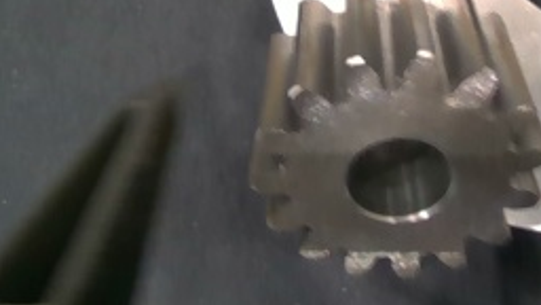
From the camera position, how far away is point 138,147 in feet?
0.35

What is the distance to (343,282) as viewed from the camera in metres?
0.16

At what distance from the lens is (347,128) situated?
101 mm

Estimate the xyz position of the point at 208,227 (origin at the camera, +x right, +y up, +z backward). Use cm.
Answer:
(-1.4, -1.7, -16.1)

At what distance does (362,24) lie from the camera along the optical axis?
10.9cm

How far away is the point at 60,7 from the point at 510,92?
0.10 meters

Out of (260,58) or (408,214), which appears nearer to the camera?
(408,214)

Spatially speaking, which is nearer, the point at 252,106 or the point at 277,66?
the point at 277,66

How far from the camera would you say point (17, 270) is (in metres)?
0.09

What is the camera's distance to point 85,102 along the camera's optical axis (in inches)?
6.11

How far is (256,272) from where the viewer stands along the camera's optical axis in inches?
6.41

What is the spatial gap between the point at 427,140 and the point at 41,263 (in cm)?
5.6

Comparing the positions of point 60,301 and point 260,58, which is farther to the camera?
point 260,58

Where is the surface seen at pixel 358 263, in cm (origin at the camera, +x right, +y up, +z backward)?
(1.5, -1.9, -11.5)

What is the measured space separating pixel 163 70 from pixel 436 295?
0.08 metres

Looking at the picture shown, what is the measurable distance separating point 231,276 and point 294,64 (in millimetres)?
71

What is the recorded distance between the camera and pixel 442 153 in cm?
10.7

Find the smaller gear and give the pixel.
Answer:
[396, 149]
